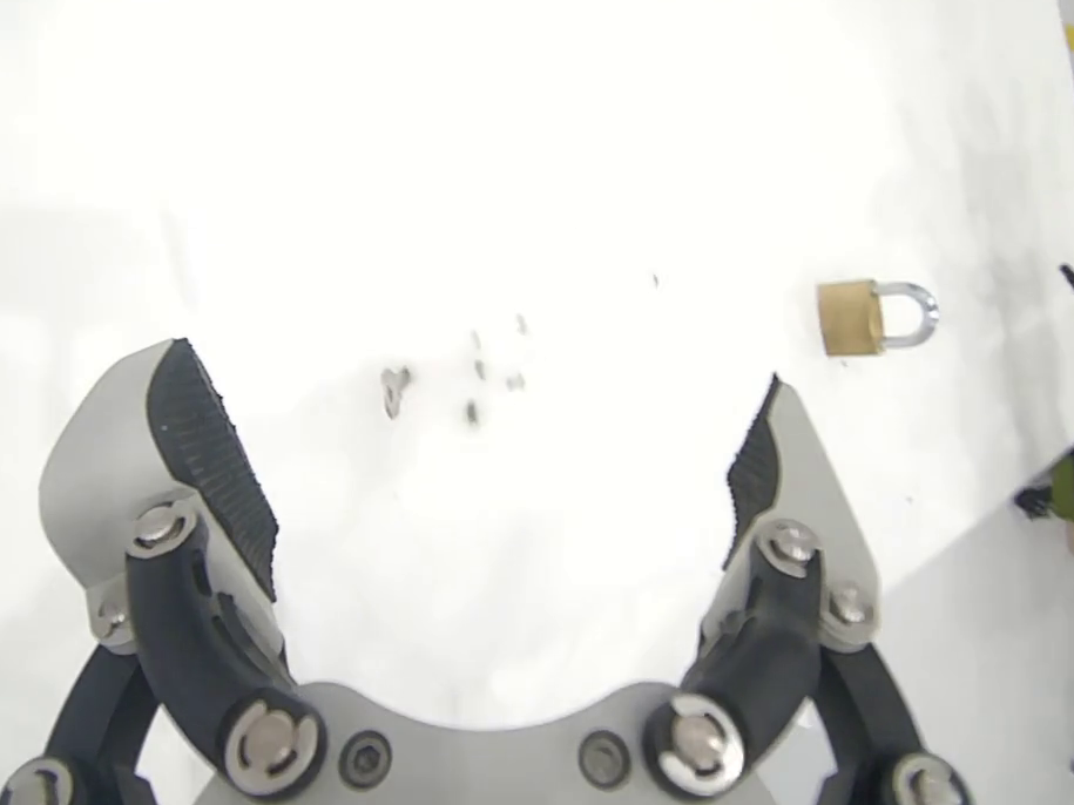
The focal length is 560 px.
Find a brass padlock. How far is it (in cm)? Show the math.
Location: (850, 309)
Edges: (878, 283), (880, 354)
Size in the image = sqrt((880 - 878)**2 + (354 - 283)**2) = 71 px
True size ~ 4.2 cm
Depth = focal length * true size / size in the image = 560 * 4.2 / 71 = 33.1 cm
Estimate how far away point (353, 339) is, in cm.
22.2
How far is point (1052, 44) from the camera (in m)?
0.485
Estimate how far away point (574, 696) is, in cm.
26.9
